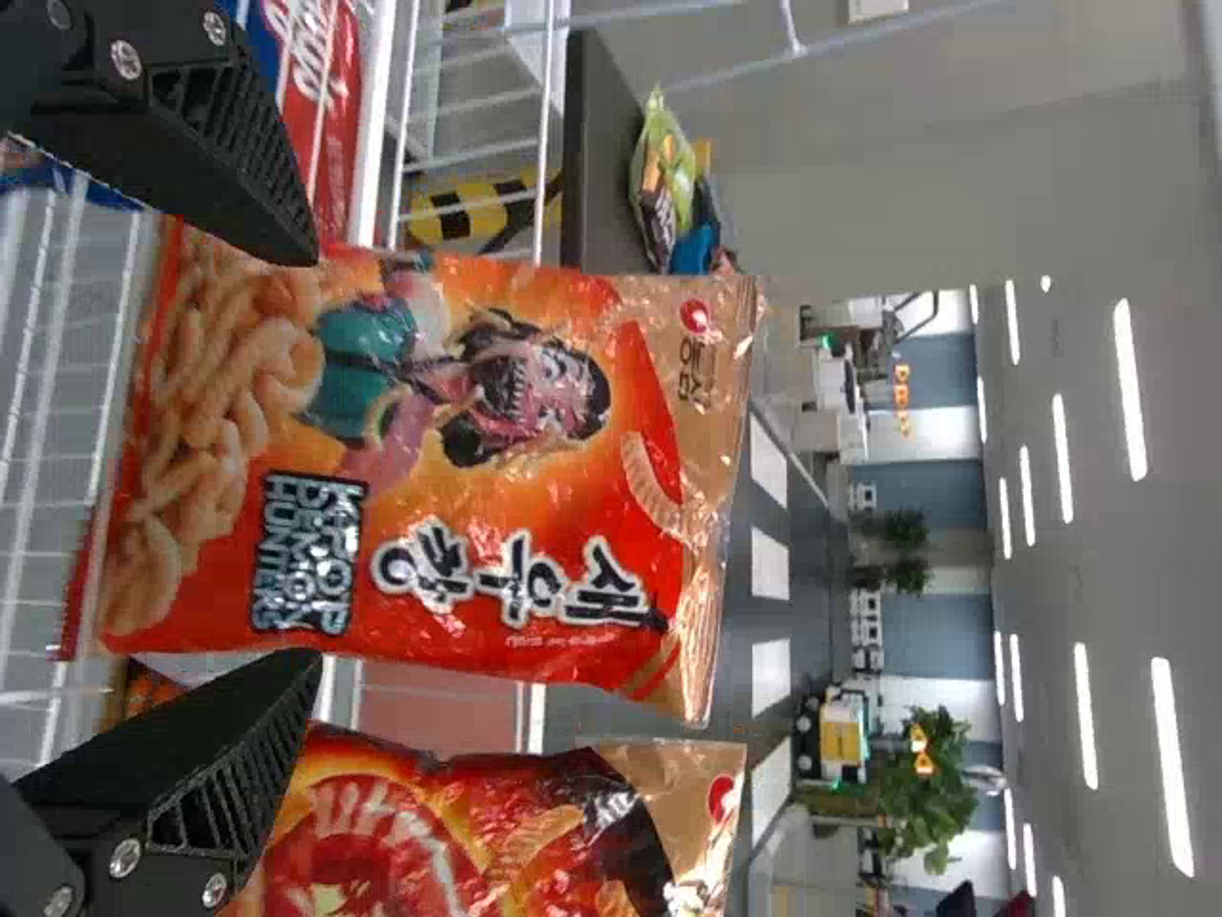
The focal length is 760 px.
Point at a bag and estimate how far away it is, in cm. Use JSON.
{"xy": [451, 463], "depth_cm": 24.7}
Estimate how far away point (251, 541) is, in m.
0.236
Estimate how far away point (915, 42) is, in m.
1.492
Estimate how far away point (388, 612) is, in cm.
24.3
